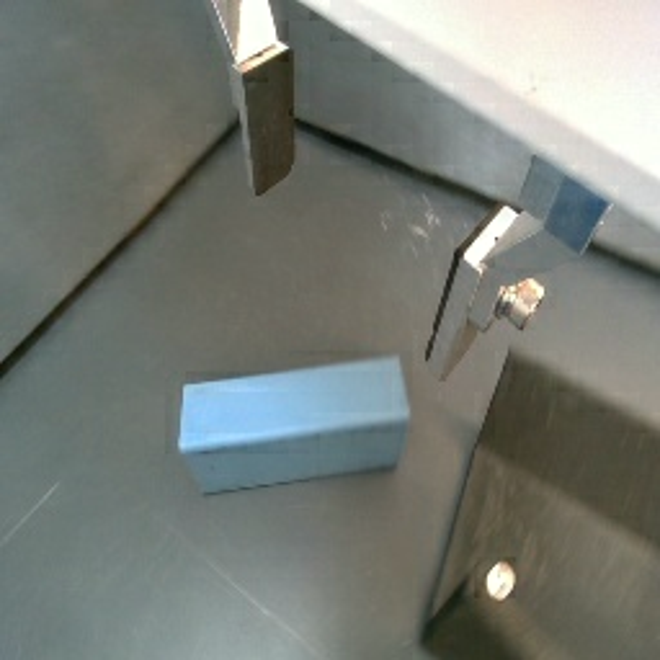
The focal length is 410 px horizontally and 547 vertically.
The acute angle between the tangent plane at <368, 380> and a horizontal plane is 1°.
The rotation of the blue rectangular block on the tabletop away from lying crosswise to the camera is 7°.
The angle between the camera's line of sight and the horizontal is 52°.
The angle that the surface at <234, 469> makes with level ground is 89°.
